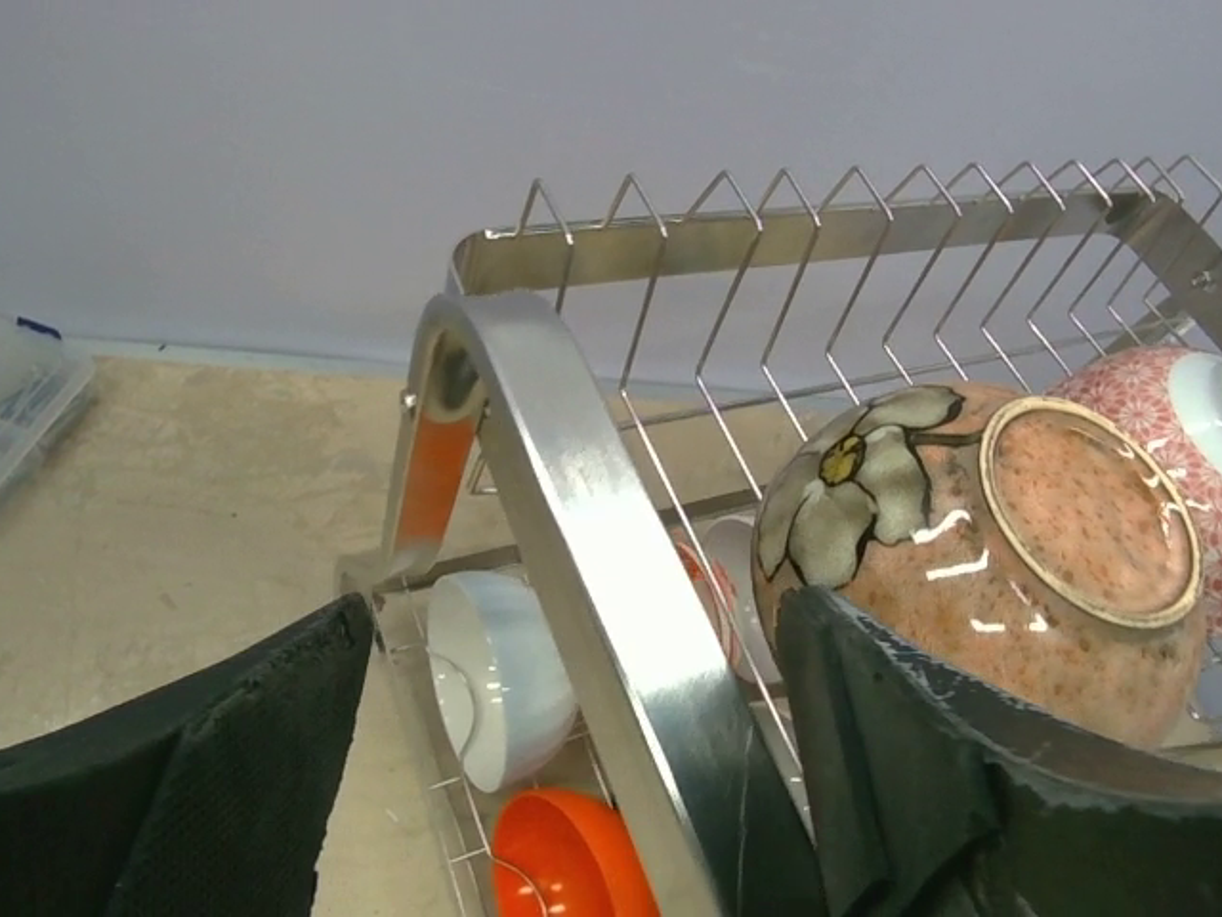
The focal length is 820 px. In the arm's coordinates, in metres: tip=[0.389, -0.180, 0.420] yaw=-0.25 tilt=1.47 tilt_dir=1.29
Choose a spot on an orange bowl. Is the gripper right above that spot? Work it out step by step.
Orange bowl: at (568, 870)
Spot straight below the gripper: (589, 605)
Offset right in the image ~ 0.070 m (measured parallel to the ground, though from here the point appears left of the landing spot)
Offset up in the image ~ 0.013 m (measured parallel to the ground, though from here the point appears below the landing spot)
Image right, in the arm's axes = (cos(yaw), sin(yaw)) = (cos(-0.25), sin(-0.25)) = (0.969, -0.247)
Image up, in the arm's axes = (-sin(yaw), cos(yaw)) = (0.247, 0.969)
Move = offset right * image right + offset up * image up = 0.070 * (0.969, -0.247) + 0.013 * (0.247, 0.969) = (0.071, -0.005) m
New position = tip + move = (0.389, -0.180) + (0.071, -0.005) = (0.460, -0.185) m
Length of the move = sqrt(0.071**2 + (-0.005)**2) = 0.071 m
Lined up (within 0.02 m)? 0.071 >= 0.02, so no
